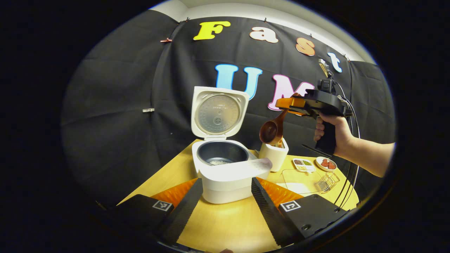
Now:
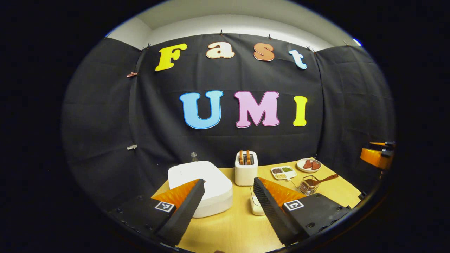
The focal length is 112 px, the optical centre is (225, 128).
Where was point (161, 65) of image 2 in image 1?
[200, 36]
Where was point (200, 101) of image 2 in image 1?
[237, 74]
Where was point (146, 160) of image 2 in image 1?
[160, 127]
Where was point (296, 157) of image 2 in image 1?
[316, 153]
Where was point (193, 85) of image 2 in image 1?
[232, 58]
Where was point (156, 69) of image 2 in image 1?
[194, 38]
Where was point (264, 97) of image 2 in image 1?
[300, 86]
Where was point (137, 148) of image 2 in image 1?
[153, 112]
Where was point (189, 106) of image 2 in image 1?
[224, 77]
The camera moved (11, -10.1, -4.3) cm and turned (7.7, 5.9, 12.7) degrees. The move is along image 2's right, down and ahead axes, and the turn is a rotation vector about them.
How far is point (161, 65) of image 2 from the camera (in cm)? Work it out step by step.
In image 1: (200, 36)
Lens distortion: too large to triangulate
Depth by eye: about 74.4 cm
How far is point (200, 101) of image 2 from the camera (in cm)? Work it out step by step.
In image 1: (237, 74)
Lens distortion: too large to triangulate
Depth by eye: about 80.9 cm
